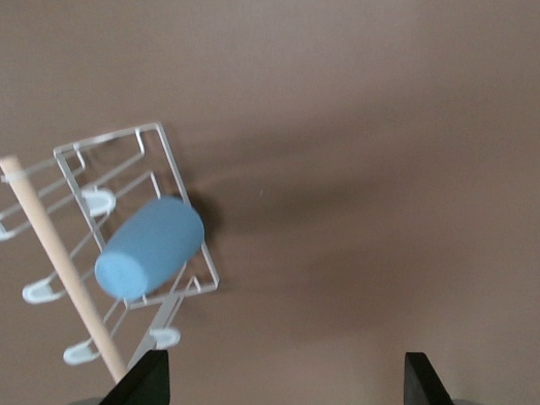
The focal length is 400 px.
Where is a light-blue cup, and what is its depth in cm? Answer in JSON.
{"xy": [149, 249], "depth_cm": 37.6}
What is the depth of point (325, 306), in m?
0.57
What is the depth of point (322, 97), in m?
0.47
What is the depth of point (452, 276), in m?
0.56
